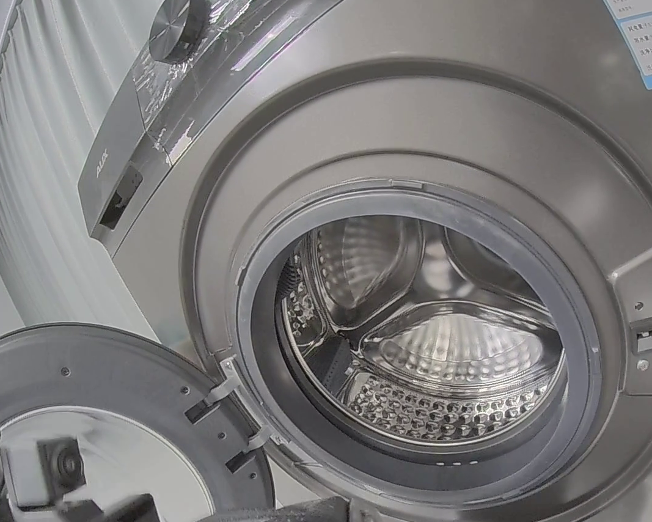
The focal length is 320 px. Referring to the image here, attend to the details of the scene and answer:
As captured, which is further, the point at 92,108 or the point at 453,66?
the point at 92,108

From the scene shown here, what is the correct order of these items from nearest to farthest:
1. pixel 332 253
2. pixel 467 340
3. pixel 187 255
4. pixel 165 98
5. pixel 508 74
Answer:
pixel 508 74 < pixel 165 98 < pixel 187 255 < pixel 467 340 < pixel 332 253

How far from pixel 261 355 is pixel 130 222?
210mm

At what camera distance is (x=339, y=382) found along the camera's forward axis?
534 millimetres

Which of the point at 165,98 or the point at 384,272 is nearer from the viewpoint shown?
the point at 165,98

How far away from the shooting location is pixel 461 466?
282 mm

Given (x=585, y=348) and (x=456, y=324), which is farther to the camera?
(x=456, y=324)

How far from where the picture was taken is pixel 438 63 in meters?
0.16

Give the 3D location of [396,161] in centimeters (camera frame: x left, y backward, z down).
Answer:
(-4.3, -19.4, -6.2)

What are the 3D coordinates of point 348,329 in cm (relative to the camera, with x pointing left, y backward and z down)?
(-4.5, -61.8, 13.5)

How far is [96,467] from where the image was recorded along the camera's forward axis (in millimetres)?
247

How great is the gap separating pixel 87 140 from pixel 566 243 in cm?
158.9

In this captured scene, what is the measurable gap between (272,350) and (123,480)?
8.94 inches

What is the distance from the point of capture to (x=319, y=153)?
0.22 m

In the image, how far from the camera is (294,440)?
0.33m

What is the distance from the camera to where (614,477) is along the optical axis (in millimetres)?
158

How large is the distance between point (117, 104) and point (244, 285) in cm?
23.4

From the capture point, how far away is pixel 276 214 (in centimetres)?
24.2

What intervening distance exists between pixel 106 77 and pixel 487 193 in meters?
1.38

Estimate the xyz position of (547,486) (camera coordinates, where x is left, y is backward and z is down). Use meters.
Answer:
(-0.196, -0.192, 0.186)

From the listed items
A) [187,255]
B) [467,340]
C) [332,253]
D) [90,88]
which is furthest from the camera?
[90,88]

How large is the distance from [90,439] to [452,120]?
42.1 cm

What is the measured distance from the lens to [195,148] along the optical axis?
249 millimetres
